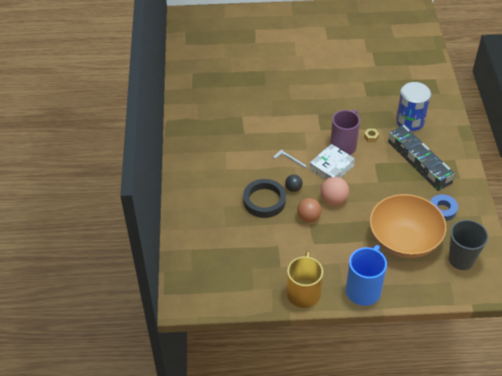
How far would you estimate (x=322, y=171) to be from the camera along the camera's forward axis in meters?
2.00

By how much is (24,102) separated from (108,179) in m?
0.59

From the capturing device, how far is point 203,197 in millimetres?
1985

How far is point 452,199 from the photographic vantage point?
1948 mm

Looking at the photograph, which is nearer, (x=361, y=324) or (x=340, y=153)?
(x=340, y=153)

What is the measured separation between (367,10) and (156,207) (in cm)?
99.1

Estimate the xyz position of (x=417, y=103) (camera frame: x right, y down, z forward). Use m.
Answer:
(0.411, -0.210, 2.036)

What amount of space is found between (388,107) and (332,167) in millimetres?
289

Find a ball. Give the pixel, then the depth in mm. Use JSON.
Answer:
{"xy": [309, 210], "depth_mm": 1890}

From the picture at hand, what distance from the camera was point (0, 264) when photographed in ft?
9.69

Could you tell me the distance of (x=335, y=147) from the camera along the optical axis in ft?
6.71

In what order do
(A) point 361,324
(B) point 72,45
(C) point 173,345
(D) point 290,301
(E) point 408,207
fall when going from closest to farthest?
1. (D) point 290,301
2. (E) point 408,207
3. (C) point 173,345
4. (A) point 361,324
5. (B) point 72,45

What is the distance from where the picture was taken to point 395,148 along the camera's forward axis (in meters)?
2.07

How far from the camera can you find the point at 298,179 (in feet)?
6.45

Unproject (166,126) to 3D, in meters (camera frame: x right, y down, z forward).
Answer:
(-0.218, -0.160, 2.139)

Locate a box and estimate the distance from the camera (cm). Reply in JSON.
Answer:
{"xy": [421, 157], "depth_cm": 200.6}

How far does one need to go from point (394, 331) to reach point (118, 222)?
1079mm

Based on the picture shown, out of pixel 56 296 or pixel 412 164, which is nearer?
pixel 412 164

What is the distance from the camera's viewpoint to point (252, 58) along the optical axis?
90.88 inches
